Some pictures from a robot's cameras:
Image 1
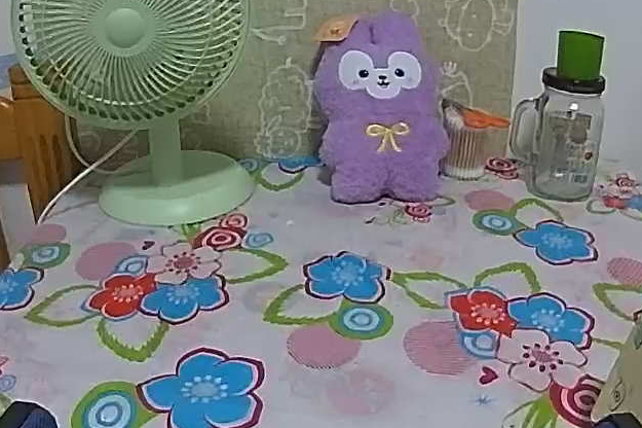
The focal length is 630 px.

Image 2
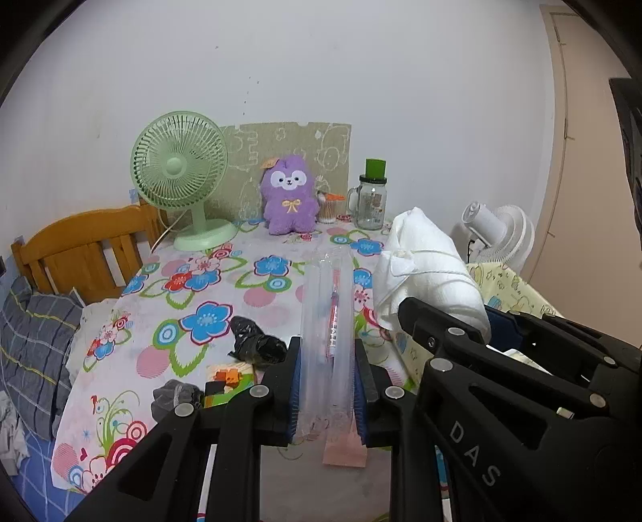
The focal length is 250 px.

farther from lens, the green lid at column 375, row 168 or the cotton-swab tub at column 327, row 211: The cotton-swab tub
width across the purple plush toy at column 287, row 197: 13.4cm
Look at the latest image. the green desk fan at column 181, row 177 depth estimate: 39.3cm
